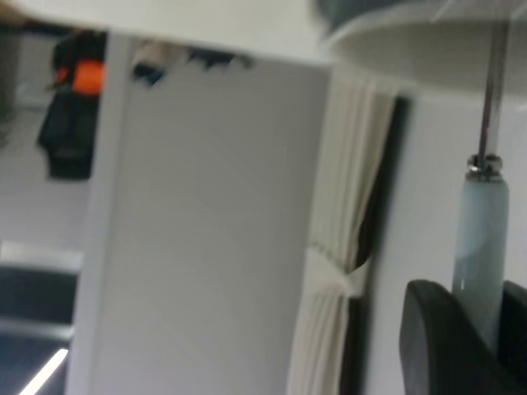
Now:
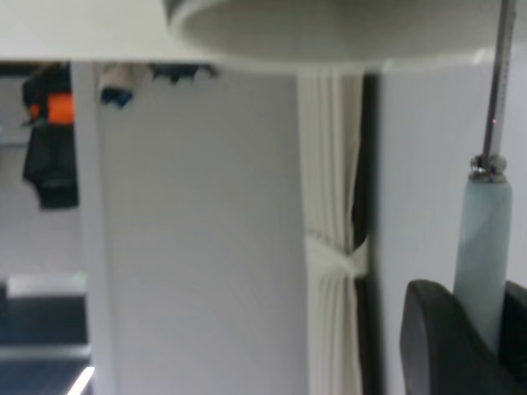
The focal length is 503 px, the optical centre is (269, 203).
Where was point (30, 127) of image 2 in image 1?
[54, 91]
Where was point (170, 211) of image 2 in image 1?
[180, 199]
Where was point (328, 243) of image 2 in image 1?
[330, 258]
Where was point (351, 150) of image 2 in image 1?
[369, 166]
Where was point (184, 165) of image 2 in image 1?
[200, 156]
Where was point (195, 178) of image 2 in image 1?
[209, 171]
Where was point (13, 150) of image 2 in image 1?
[30, 114]
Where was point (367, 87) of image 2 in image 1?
[395, 107]
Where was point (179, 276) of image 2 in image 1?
[179, 264]
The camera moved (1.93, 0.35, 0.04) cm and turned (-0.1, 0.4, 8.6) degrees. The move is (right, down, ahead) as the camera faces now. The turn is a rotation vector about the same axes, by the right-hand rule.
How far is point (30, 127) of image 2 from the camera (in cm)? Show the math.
In image 1: (54, 91)
Lens distortion: small
Without the rotation = (54, 91) rotated by (0.1, -0.4, -8.6) degrees = (35, 124)
Shift in x = 35 - 30 = 5 px, too small to triangulate
Estimated depth ≈ 312.3 cm
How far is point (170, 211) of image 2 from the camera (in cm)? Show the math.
In image 1: (180, 199)
Lens distortion: small
Without the rotation = (180, 199) rotated by (0.1, -0.4, -8.6) degrees = (177, 212)
Shift in x = 177 - 170 = 7 px, too small to triangulate
Estimated depth ≈ 150.8 cm
